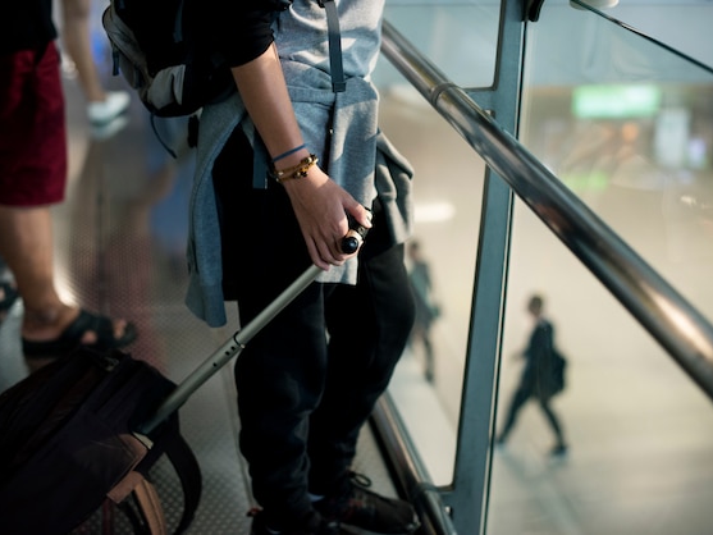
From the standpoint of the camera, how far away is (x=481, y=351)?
4.89 ft

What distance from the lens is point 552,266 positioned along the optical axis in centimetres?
478

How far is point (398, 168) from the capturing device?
1329 millimetres

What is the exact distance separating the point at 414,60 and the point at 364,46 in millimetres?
214

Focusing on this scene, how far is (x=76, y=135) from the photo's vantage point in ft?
13.0

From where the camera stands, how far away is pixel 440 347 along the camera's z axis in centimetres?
284

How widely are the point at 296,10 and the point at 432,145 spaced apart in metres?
1.94

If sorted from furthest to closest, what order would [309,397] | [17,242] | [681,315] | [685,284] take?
[17,242] > [685,284] > [309,397] > [681,315]

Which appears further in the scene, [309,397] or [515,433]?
[515,433]

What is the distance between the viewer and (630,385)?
20.8 ft

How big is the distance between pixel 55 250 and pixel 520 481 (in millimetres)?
1847

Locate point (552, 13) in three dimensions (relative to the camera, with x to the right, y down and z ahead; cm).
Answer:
(35, -46, 139)

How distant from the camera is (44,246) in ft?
7.16

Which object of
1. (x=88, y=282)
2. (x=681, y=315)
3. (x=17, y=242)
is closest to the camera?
(x=681, y=315)

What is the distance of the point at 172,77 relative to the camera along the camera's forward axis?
1.15m

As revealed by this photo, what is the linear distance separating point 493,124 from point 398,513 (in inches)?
38.2

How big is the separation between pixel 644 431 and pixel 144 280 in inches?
118

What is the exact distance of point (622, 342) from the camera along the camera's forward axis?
585 centimetres

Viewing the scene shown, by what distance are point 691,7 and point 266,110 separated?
2.83 ft

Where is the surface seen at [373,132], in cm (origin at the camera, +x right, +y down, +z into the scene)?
(3, -21, 121)

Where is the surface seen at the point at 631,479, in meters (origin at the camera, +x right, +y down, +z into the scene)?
(1.24, 0.95, 3.49)

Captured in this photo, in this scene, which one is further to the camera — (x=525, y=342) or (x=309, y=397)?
(x=525, y=342)

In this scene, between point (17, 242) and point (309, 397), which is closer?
point (309, 397)
